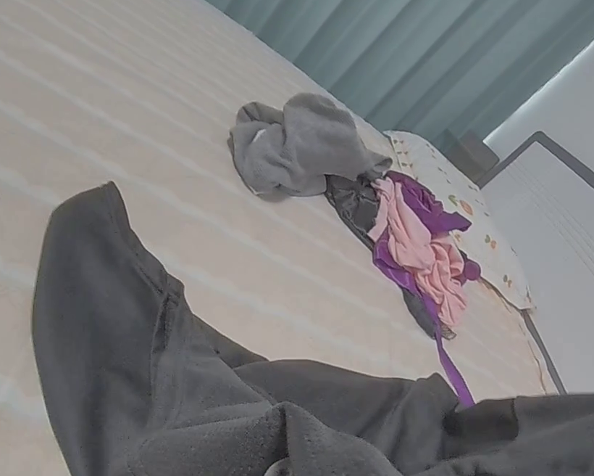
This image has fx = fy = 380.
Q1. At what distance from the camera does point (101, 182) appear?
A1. About 31.8 cm.

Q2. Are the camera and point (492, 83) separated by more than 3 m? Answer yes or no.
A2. no

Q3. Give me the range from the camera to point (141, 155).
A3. 38.0 cm.

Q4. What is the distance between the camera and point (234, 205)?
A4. Looks like 42.9 cm.

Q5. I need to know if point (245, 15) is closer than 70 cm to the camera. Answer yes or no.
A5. no

